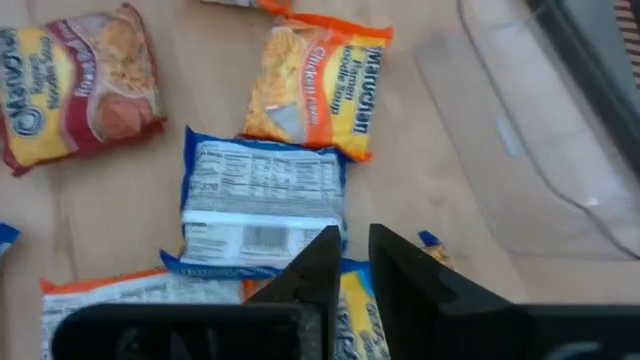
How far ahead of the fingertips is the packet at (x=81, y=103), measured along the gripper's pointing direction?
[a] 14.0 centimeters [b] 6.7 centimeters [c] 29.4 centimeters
[a] 14.0 centimeters
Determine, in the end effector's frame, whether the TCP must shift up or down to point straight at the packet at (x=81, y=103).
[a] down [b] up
[b] up
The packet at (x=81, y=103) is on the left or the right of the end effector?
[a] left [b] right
[a] left
